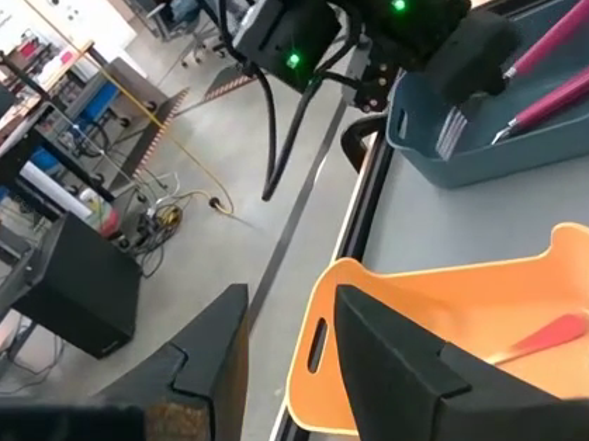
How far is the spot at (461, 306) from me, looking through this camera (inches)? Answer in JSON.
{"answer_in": 14.9}

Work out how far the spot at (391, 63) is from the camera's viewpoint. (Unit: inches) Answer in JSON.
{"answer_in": 14.8}

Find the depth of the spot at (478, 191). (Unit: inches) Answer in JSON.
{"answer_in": 18.0}

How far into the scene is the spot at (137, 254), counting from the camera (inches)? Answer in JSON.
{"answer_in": 113.1}

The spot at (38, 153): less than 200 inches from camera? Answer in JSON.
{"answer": true}

